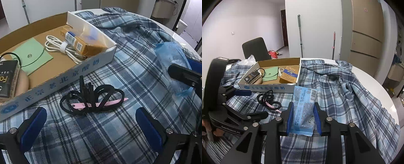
Query: Estimate depth: the cardboard box at column 63, row 79.
(A) 8 cm
(B) 14 cm
(C) 23 cm
Result: B
Query: I want to know how far pixel column 49, row 35 is from pixel column 127, row 139.
(A) 38 cm
(B) 23 cm
Result: B
Query: How far does pixel column 121, row 149 lie from the point of view of this shot?
(A) 6 cm
(B) 8 cm
(C) 12 cm
Result: C
Query: What's the range from the camera to pixel column 49, row 35?
(A) 19 cm
(B) 27 cm
(C) 13 cm
(D) 40 cm
Result: A
